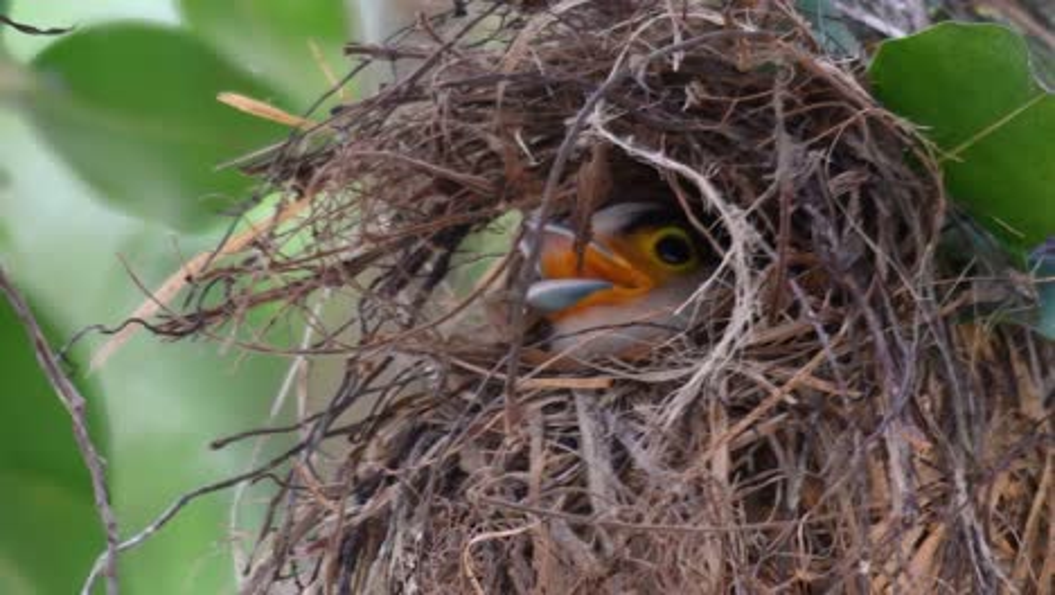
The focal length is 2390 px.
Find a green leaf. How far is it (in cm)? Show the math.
Position in the image: (147, 120)
Edge pixels: (37, 57), (249, 181)
Span in pixels = √((249 − 37)² + (181 − 57)²) = 246 px
Real span ≈ 5.0 cm
Distance = focal length × real span ÷ span in pixels = 2390 × 5.0 ÷ 246 = 48.6 cm
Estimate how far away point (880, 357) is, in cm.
36.6
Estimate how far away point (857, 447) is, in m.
0.364
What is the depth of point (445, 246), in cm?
42.8
